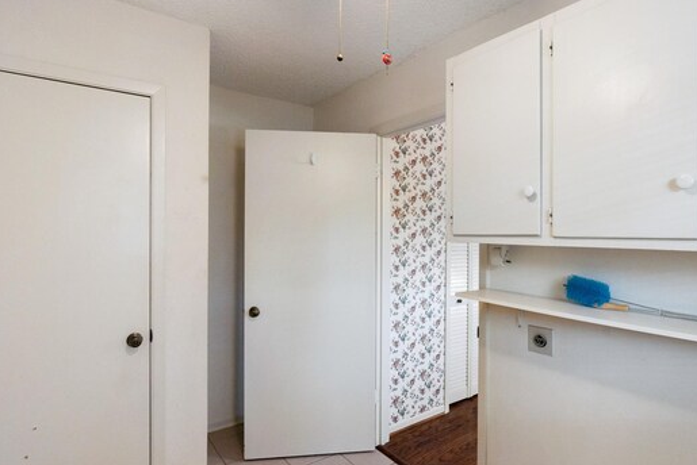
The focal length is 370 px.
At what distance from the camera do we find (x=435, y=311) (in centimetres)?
284

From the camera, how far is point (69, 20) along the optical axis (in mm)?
1691

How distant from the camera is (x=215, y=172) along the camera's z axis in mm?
2727

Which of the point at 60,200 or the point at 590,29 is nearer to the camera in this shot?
the point at 590,29

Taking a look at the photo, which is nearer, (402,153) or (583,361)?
(583,361)

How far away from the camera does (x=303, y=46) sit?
83.9 inches

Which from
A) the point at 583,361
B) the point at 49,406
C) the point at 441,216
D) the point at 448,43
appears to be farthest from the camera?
the point at 441,216

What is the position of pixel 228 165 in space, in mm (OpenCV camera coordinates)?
(-862, -482, 2768)

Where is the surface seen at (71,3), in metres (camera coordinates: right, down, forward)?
(-1.16, -0.97, 1.69)

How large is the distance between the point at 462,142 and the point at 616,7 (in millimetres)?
596

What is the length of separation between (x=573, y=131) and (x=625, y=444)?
3.61 feet

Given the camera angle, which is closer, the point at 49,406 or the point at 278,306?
the point at 49,406

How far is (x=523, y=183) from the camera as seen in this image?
1224 millimetres

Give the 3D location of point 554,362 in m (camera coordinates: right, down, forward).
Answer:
(0.85, 0.54, 1.42)

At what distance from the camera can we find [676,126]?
887 mm

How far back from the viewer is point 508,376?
1584 millimetres

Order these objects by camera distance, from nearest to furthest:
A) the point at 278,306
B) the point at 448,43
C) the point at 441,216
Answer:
the point at 448,43 < the point at 278,306 < the point at 441,216

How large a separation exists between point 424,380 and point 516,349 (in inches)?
53.4

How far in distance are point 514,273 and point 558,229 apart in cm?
48

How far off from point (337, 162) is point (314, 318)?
1.02 meters

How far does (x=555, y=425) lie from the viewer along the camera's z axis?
1.40 meters

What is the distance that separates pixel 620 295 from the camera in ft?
4.03

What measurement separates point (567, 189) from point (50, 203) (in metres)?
1.99
